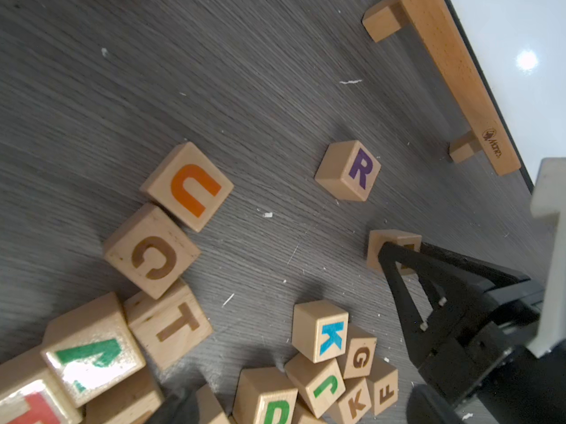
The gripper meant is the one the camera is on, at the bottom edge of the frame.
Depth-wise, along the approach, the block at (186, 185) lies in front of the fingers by 2.8 inches.
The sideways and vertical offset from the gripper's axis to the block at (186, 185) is 2.0 inches left and 1.7 inches up.
